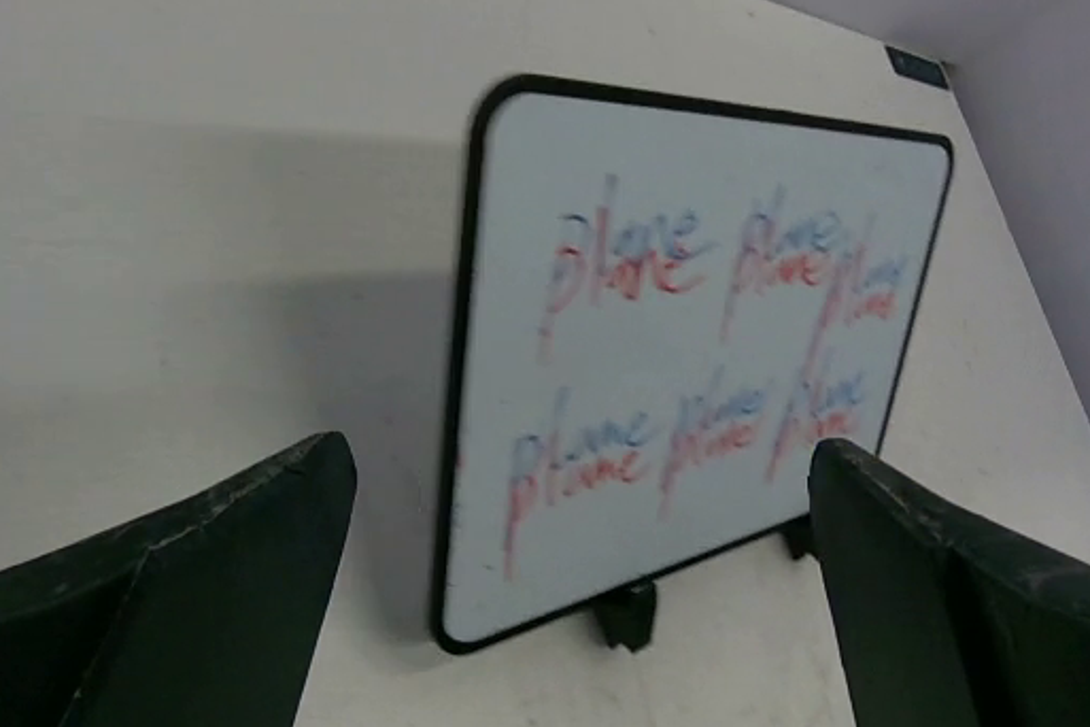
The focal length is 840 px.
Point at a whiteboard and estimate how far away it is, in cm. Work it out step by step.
Position in the image: (691, 277)
Edges: (658, 574), (717, 102)
Span in pixels = sqrt((717 - 658)^2 + (574 - 102)^2) = 476 px
Real span: about 20.7 cm
Depth = focal length * real span / span in pixels = 840 * 20.7 / 476 = 36.5 cm
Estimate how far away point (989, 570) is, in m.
0.085
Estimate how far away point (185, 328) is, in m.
0.318
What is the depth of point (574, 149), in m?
0.272
